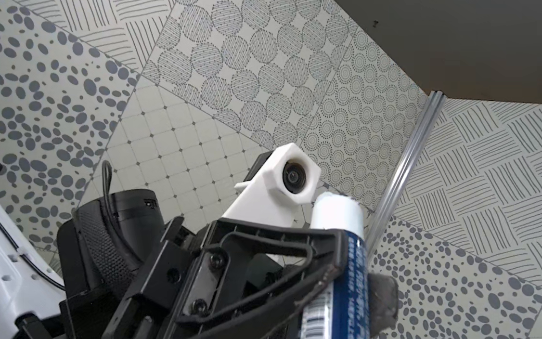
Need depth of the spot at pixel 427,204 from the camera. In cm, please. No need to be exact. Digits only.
79

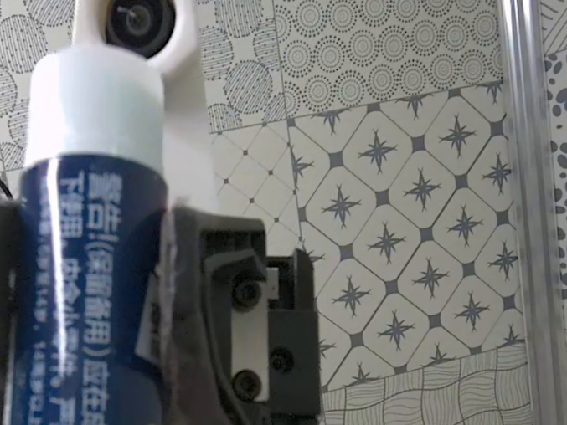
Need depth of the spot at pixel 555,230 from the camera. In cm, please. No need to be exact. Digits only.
87

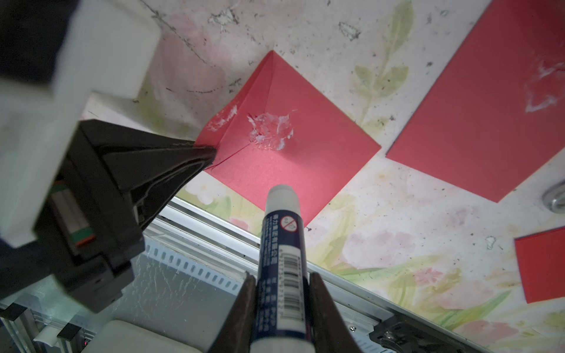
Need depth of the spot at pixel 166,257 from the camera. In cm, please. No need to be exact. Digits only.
28

